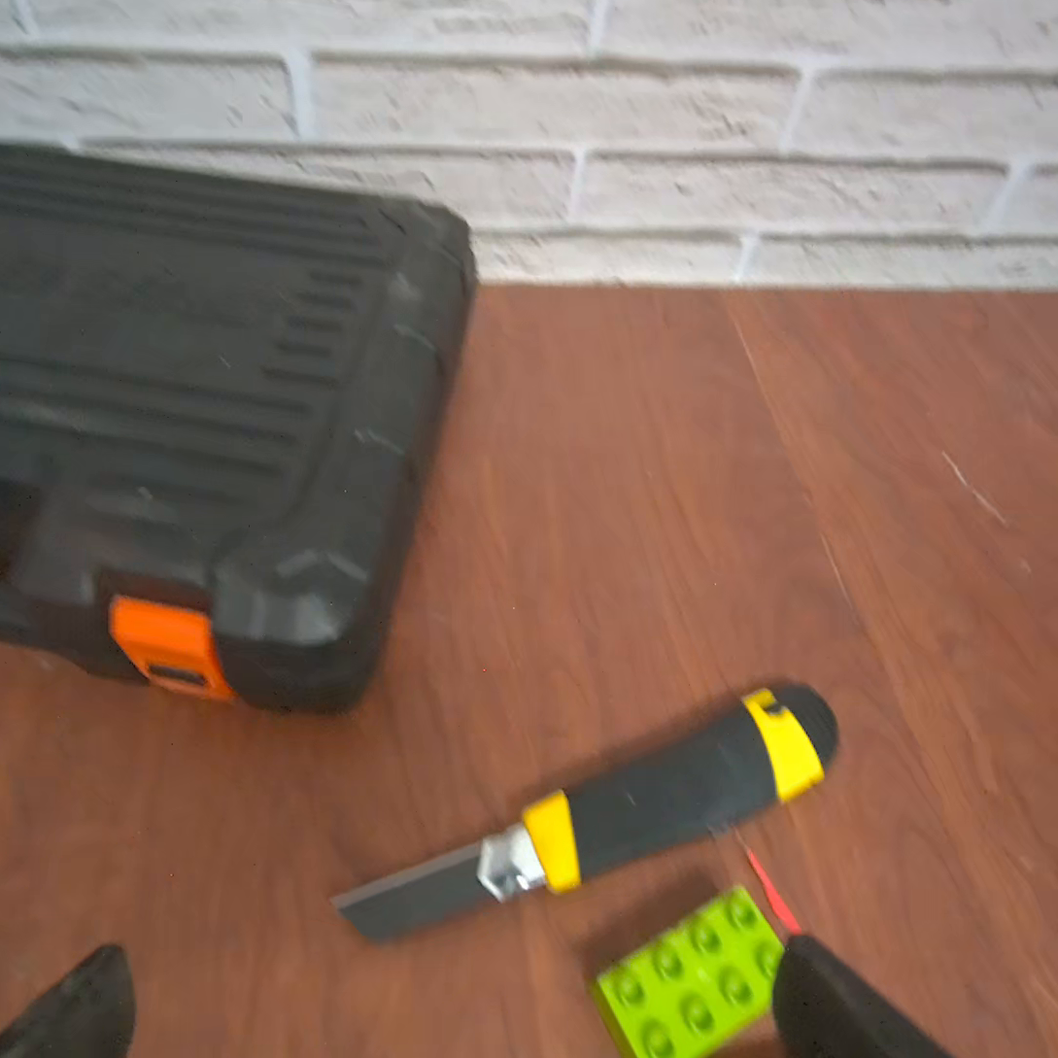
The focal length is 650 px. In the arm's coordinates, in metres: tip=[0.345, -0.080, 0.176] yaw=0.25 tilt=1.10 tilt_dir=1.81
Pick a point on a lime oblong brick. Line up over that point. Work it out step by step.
Lime oblong brick: at (687, 986)
Where the gripper would land: (451, 1041)
Offset right in the image ≈ 0.079 m
Offset up in the image ≈ 0.013 m
Image right, in the arm's axes = (cos(yaw), sin(yaw)) = (cos(0.25), sin(0.25)) = (0.969, 0.247)
Image up, in the arm's axes = (-sin(yaw), cos(yaw)) = (-0.247, 0.969)
Move = offset right × image right + offset up × image up = 0.079 × (0.969, 0.247) + 0.013 × (-0.247, 0.969) = (0.073, 0.032) m
New position = tip + move = (0.345, -0.080) + (0.073, 0.032) = (0.418, -0.048) m
Length of the move = √(0.073² + 0.032²) = 0.080 m
Already lined up (within 0.02 m)? 0.080 ≥ 0.02, so no
